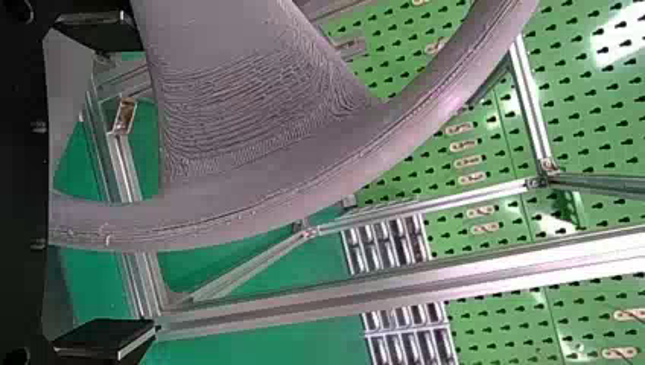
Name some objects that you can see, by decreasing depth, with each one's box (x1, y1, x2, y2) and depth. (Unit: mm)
- green pegboard: [324, 2, 522, 204], 988 mm
- green pegboard: [424, 196, 531, 257], 979 mm
- green pegboard: [447, 287, 561, 365], 947 mm
- green pegboard: [493, 75, 537, 178], 917 mm
- green pegboard: [522, 189, 587, 240], 908 mm
- green pegboard: [546, 272, 645, 365], 901 mm
- green pegboard: [525, 0, 645, 230], 866 mm
- aluminum profile frame: [82, 38, 645, 341], 241 mm

